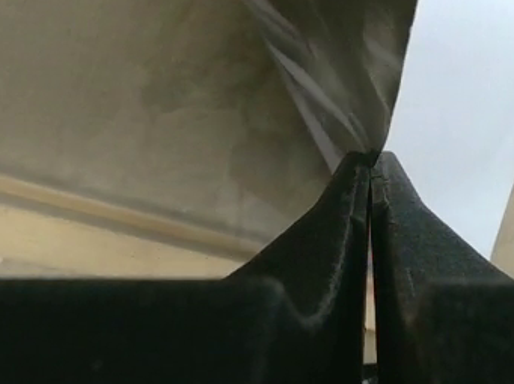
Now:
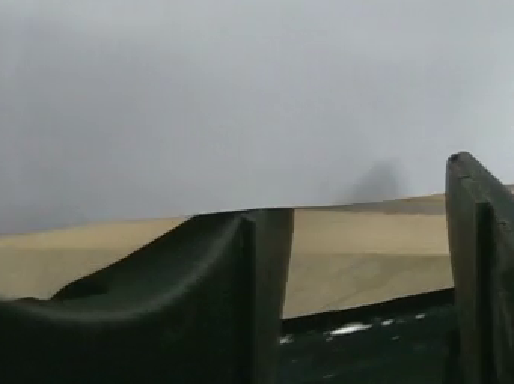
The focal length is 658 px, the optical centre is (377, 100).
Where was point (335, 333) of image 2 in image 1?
out of view
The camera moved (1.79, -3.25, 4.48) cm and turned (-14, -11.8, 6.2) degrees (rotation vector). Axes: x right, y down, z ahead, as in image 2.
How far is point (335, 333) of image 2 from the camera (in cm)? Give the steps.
Same point in image 1: out of view, so can't triangulate
Depth by eye: about 23.7 cm
